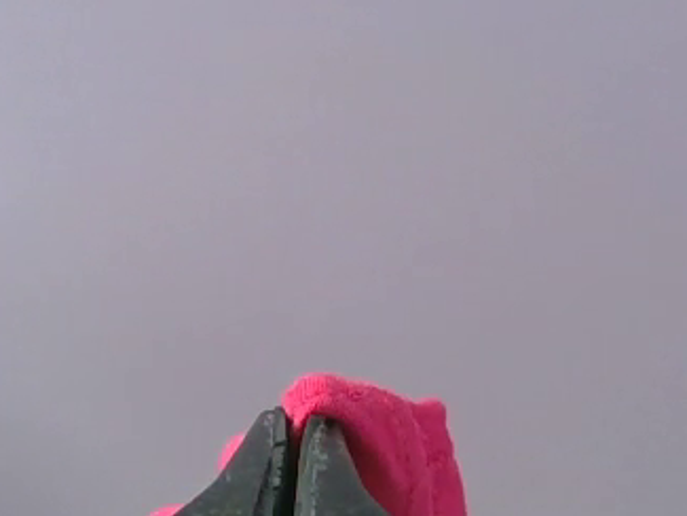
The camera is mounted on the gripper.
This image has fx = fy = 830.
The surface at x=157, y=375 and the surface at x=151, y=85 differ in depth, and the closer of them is the surface at x=151, y=85.
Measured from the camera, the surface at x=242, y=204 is 70.6 cm away.
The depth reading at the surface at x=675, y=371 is 70.3 cm.
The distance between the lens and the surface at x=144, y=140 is 69.7 cm.
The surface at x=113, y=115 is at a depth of 69.2 cm.
